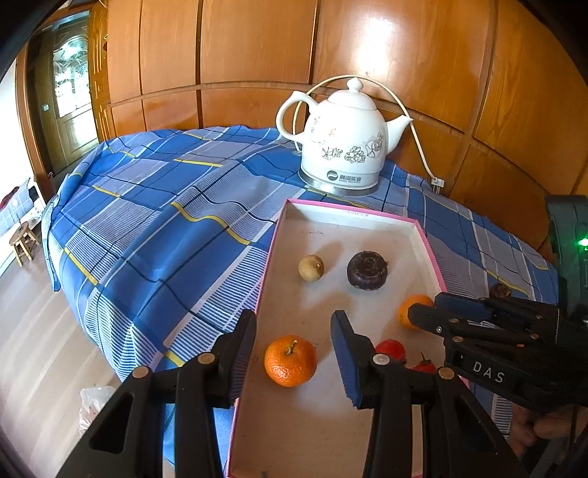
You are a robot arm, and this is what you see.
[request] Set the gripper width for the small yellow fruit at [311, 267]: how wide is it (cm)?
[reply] Around 2.5 centimetres across.
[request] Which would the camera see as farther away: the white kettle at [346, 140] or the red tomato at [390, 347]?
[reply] Probably the white kettle.
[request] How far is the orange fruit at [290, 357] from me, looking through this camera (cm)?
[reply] I'd say 14.3 centimetres.
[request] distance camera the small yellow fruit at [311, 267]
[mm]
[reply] 218 millimetres or so.
